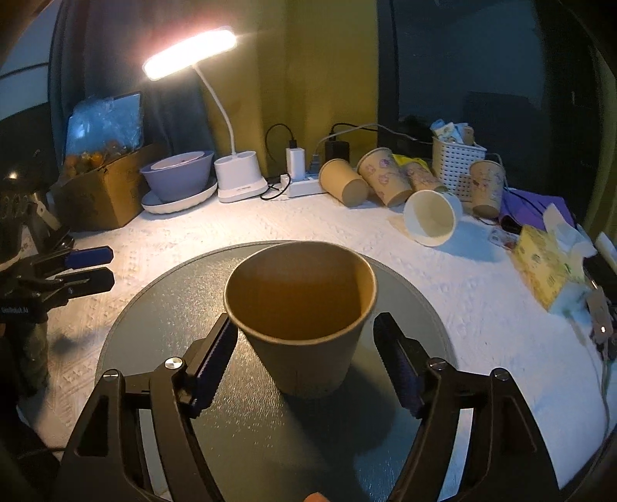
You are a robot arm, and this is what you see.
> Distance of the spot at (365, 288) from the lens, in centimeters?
Roughly 11.5 centimeters
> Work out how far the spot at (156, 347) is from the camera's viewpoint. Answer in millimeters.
Roughly 167 millimeters
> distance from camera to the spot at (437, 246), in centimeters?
Roughly 27.5 centimeters
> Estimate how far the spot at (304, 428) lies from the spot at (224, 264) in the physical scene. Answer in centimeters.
Roughly 19.9 centimeters
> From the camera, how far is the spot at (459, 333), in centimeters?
Roughly 16.7 centimeters
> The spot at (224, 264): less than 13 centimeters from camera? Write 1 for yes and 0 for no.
0
